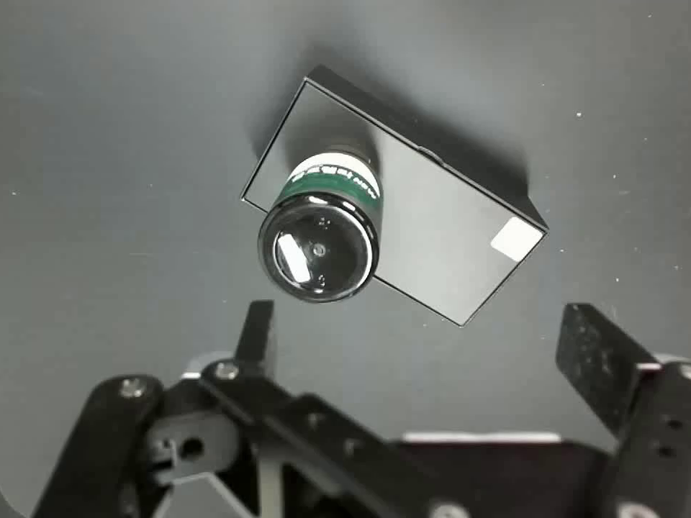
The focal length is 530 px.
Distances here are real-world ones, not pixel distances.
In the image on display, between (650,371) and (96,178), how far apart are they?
0.471 m

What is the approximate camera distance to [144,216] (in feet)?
1.605

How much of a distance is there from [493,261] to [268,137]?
0.210 m

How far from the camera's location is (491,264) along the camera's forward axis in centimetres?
39.4

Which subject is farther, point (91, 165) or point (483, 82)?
point (91, 165)

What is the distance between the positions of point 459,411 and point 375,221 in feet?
1.152

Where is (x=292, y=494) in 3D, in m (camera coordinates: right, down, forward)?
(-0.010, 0.045, 0.101)

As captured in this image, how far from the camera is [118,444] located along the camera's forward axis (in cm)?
8.8

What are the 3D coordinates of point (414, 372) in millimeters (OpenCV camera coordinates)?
(71, 116, 543)

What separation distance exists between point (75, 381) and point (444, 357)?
41.6cm

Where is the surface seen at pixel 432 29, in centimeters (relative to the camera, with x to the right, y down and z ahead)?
(6.5, -17.2, 39.8)

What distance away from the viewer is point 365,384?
556 millimetres

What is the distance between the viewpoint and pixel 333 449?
8.4 cm

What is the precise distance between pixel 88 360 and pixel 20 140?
0.248 m

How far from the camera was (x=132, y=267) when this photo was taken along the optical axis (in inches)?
20.31

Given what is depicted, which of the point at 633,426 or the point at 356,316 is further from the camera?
the point at 356,316

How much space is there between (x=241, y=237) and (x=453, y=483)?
1.412 feet

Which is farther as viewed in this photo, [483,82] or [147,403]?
[483,82]

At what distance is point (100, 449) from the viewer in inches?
3.45

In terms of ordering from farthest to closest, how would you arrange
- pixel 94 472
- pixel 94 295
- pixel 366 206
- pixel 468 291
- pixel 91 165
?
pixel 94 295
pixel 91 165
pixel 468 291
pixel 366 206
pixel 94 472

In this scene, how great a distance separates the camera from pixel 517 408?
551mm

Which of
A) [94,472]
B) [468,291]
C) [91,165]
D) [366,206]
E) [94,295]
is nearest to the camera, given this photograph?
[94,472]

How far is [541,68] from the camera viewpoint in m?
0.404
